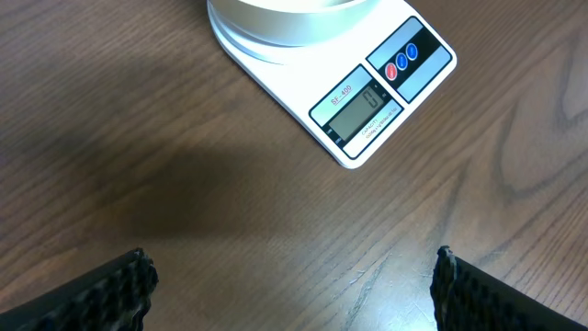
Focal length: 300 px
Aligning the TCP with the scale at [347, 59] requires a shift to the right.
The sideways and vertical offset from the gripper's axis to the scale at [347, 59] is 4.4 centimeters to the right and 4.1 centimeters up.
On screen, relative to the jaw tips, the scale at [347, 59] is higher.
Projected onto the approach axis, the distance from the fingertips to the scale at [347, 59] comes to 20.0 centimeters.
